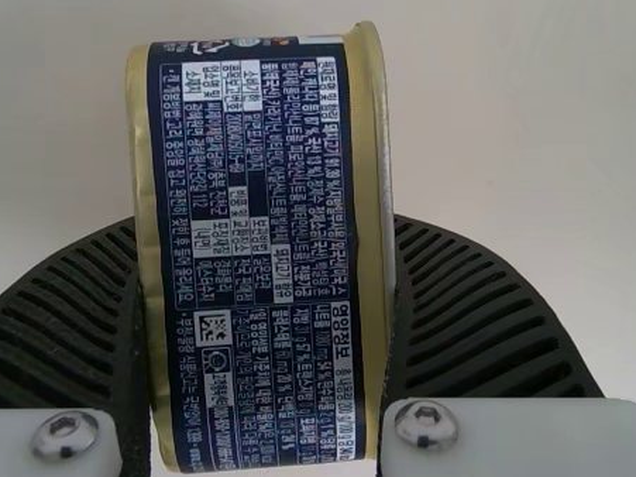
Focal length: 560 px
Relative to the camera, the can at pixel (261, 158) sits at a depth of 95 millimetres.
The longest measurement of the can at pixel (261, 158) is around 77 millimetres.
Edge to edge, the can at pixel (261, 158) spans 44 millimetres.
